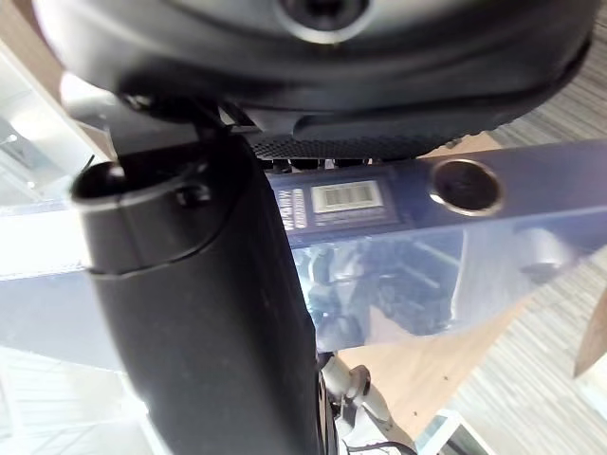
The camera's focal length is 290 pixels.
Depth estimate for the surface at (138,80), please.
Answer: 47 millimeters
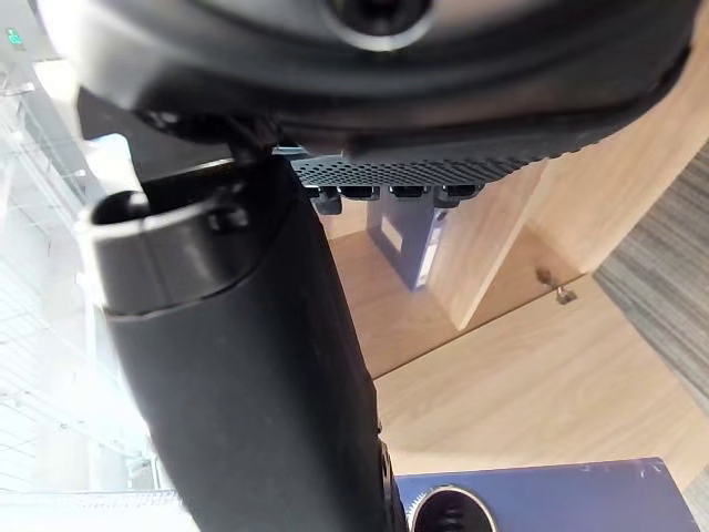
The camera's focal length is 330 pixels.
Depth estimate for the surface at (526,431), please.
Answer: 618 millimeters
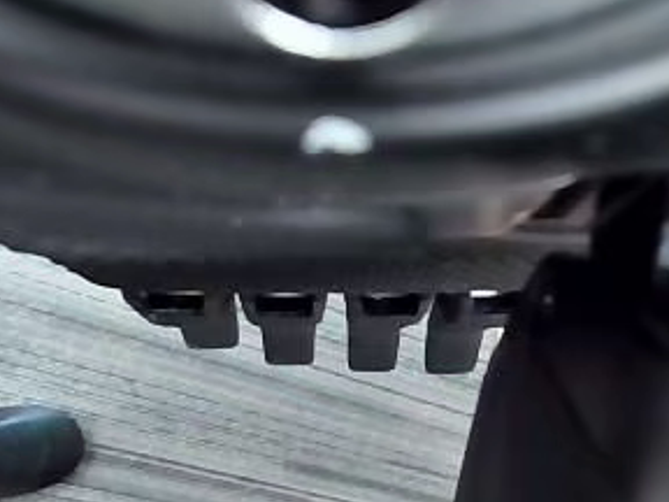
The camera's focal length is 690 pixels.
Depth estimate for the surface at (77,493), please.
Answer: 509 millimeters
